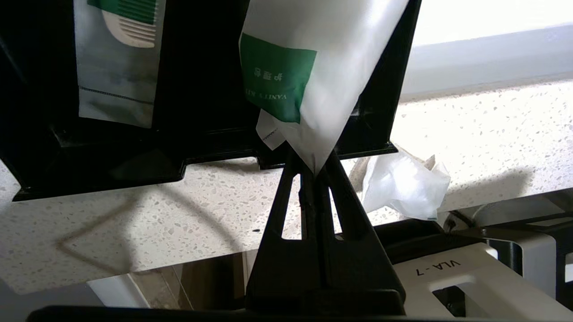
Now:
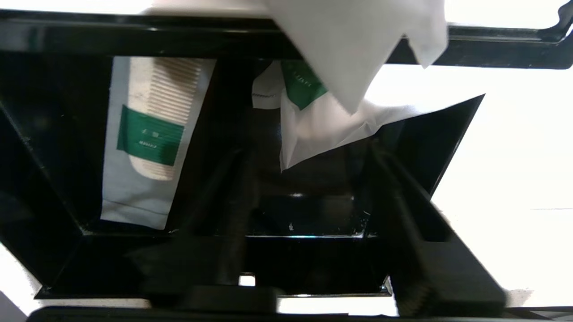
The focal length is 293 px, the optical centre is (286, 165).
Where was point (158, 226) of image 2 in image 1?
[144, 123]
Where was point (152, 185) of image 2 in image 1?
[132, 57]
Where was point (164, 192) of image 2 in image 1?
[147, 68]
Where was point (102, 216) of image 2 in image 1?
[80, 113]
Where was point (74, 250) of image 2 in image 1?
[52, 158]
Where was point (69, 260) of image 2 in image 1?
[47, 166]
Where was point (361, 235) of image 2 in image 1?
[357, 113]
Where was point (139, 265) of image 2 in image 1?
[129, 162]
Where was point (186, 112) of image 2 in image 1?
out of view
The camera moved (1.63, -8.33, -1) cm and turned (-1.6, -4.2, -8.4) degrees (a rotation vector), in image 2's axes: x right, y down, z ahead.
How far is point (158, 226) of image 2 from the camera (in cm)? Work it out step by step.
In image 1: (144, 123)
Lens distortion: small
With the camera's turn undone = (144, 123) rotated by (1.6, 4.2, 8.4) degrees = (177, 98)
Parallax in y = 98 − 226 = -128 px
Pixels from centre = 98 − 165 = -67 px
Depth = (focal length × move down − pixels from centre × move ahead) / parallax = (293 × (-8.33) − (-67) × (-1)) / (-128) = (-2440.69 − 67) / (-128) = -2507.69 / (-128) = 19.6 cm
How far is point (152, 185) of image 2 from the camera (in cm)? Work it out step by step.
In image 1: (132, 57)
Lens distortion: small
With the camera's turn undone = (132, 57) rotated by (1.6, 4.2, 8.4) degrees = (174, 32)
Parallax in y = 32 − 185 = -153 px
Pixels from centre = 32 − 165 = -133 px
Depth = (focal length × move down − pixels from centre × move ahead) / parallax = (293 × (-8.33) − (-133) × (-1)) / (-153) = (-2440.69 − 133) / (-153) = -2573.69 / (-153) = 16.8 cm
